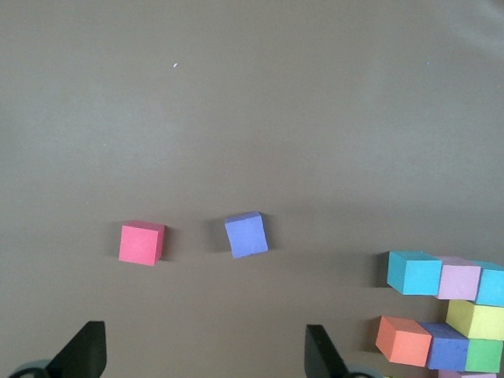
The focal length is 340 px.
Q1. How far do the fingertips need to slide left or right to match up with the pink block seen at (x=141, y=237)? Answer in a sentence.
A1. The left/right gap between the gripper fingers and the pink block seen at (x=141, y=237) measures 5.1 inches to the left.

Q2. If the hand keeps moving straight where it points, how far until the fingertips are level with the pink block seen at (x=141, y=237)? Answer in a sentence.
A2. The along-axis distance from the fingertips to the pink block seen at (x=141, y=237) works out to 15.1 inches.

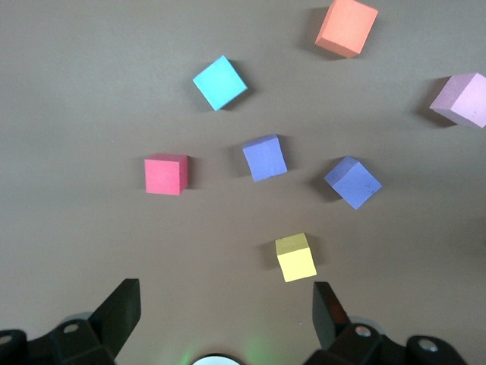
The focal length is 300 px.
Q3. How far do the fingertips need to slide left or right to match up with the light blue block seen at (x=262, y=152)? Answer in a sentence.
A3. The left/right gap between the gripper fingers and the light blue block seen at (x=262, y=152) measures 1.5 inches to the right.

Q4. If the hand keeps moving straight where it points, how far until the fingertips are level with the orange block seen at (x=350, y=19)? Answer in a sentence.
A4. The along-axis distance from the fingertips to the orange block seen at (x=350, y=19) works out to 11.0 inches.

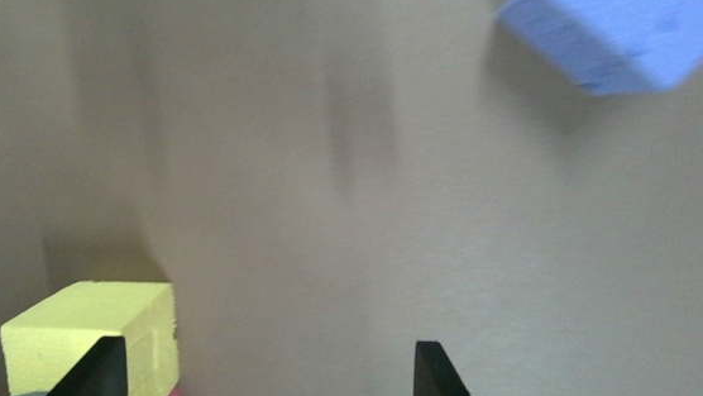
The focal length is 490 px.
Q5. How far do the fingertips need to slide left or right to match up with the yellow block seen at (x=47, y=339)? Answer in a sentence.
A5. The left/right gap between the gripper fingers and the yellow block seen at (x=47, y=339) measures 3.9 inches to the left.

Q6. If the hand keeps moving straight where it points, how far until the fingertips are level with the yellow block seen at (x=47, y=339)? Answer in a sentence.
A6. The along-axis distance from the fingertips to the yellow block seen at (x=47, y=339) works out to 1.7 inches.

